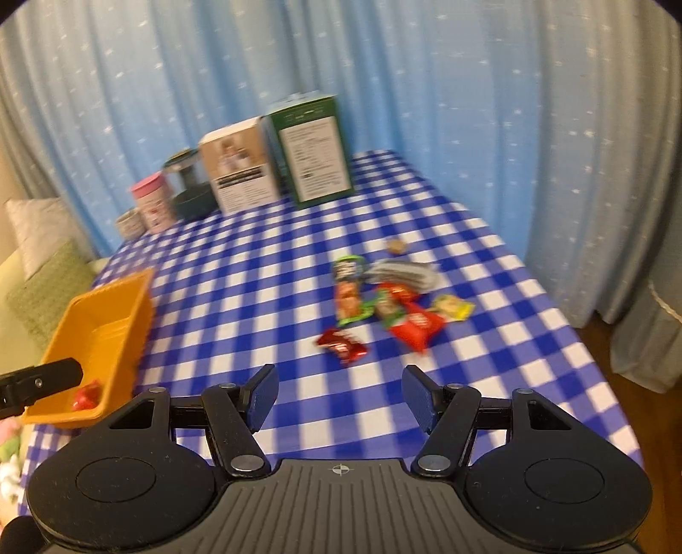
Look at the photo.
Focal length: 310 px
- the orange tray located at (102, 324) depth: 47.7 cm.
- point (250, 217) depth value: 65.2 cm.
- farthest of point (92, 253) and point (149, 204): Point (92, 253).
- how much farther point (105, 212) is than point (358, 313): 74.1 cm.
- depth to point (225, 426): 7.1 cm.
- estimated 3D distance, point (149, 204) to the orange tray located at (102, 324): 35.9 cm.
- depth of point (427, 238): 47.5 cm.
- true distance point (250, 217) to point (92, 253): 115.3 cm.
